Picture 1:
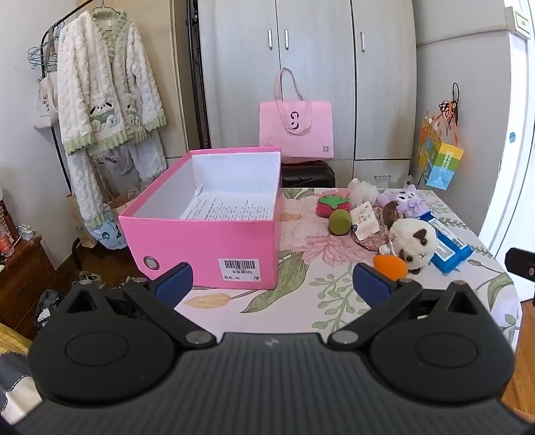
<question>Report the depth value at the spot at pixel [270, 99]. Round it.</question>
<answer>106 centimetres.</answer>
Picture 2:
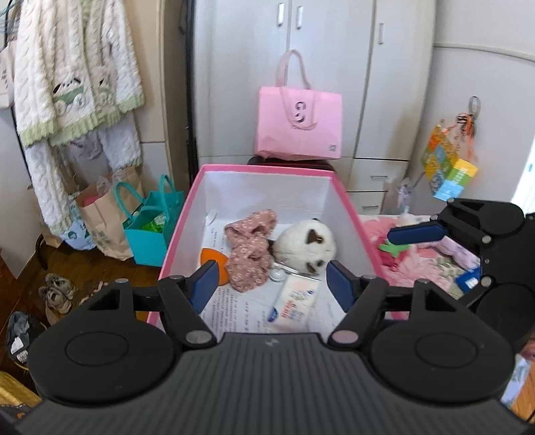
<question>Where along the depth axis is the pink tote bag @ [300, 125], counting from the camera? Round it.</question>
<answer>87 centimetres.</answer>
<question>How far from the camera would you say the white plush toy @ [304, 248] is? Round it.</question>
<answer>31 centimetres.</answer>
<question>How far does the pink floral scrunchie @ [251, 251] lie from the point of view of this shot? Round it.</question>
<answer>30 centimetres.</answer>
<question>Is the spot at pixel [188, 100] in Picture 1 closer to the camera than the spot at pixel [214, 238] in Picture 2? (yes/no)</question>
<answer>No.</answer>
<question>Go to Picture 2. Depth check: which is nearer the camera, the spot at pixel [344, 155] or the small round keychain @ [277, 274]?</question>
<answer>The small round keychain @ [277, 274].</answer>
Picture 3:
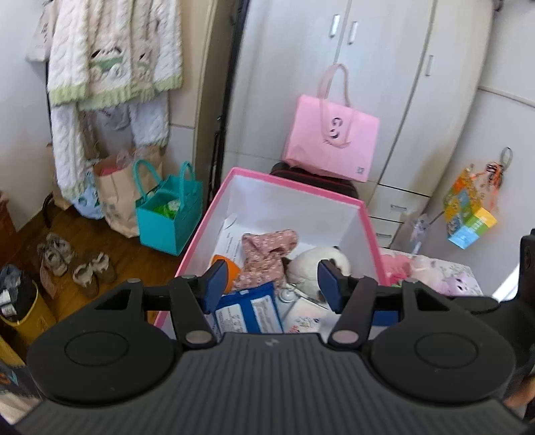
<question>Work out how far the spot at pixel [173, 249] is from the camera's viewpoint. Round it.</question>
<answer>91 centimetres.</answer>
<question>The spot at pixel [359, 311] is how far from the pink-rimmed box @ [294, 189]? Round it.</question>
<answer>29 centimetres.</answer>
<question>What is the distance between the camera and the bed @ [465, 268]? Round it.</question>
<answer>46 centimetres.</answer>
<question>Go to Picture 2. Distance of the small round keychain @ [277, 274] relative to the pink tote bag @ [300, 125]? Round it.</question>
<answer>67 centimetres.</answer>
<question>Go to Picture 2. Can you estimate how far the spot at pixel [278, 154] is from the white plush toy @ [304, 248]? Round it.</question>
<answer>63 centimetres.</answer>
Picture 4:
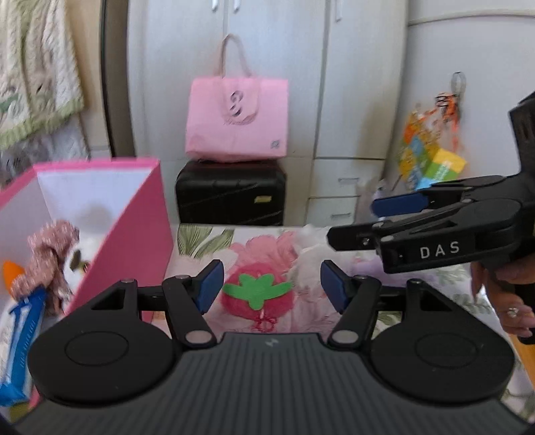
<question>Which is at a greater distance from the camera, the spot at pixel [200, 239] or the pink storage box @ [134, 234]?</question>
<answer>The spot at pixel [200, 239].</answer>
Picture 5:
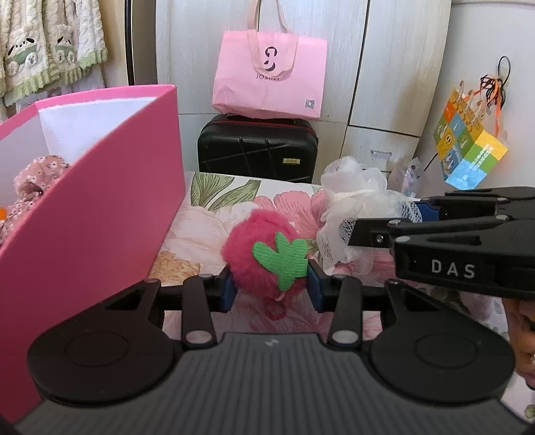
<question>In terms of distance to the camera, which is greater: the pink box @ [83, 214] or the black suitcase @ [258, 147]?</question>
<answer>The black suitcase.</answer>
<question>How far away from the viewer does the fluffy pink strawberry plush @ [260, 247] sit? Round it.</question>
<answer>13 centimetres.</answer>
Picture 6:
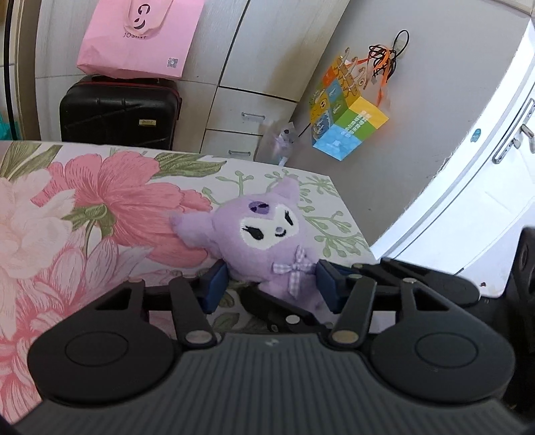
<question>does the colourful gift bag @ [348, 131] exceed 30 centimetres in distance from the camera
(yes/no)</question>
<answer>Yes.</answer>
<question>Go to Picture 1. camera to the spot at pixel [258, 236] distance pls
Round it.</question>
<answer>27 centimetres.</answer>
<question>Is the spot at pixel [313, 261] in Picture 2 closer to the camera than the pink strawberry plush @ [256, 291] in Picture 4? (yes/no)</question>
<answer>No.</answer>
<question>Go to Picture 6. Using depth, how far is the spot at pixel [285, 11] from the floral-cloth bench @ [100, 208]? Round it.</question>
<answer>83 centimetres.</answer>
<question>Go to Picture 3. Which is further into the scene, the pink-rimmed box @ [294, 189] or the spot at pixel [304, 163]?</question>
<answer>The spot at pixel [304, 163].</answer>
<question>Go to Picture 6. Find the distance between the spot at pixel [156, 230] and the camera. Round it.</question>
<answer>17 centimetres.</answer>
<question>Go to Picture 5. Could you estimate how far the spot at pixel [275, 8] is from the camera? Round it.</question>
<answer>60 centimetres.</answer>
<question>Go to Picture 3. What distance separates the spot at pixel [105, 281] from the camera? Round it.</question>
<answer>92 centimetres.</answer>
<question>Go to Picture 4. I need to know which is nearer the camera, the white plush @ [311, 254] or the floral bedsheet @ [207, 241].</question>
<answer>The white plush.</answer>
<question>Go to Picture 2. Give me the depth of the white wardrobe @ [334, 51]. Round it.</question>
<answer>82 centimetres.</answer>
